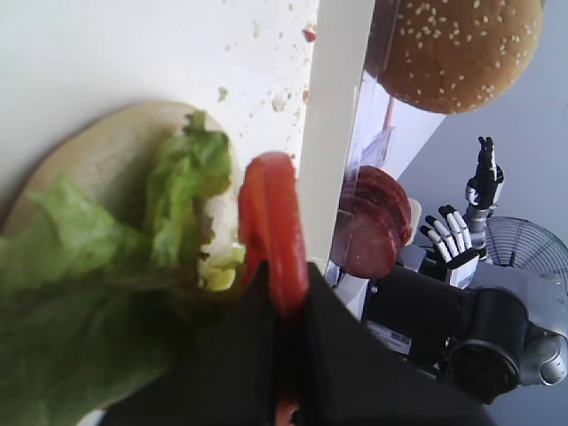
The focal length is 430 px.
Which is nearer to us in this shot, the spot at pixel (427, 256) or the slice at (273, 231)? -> The slice at (273, 231)
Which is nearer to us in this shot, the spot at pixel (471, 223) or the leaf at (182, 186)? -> The leaf at (182, 186)
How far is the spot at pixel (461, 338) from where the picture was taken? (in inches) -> 16.5 in
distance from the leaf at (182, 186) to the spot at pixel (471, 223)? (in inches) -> 46.3 in
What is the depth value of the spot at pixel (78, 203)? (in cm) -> 7.6 cm
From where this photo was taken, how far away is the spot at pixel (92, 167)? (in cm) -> 9.5 cm
